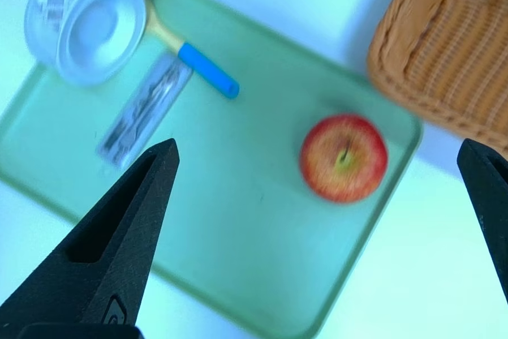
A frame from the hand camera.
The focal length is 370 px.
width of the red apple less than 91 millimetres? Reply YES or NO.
YES

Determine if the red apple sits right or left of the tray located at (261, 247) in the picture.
right

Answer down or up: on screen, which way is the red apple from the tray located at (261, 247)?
up

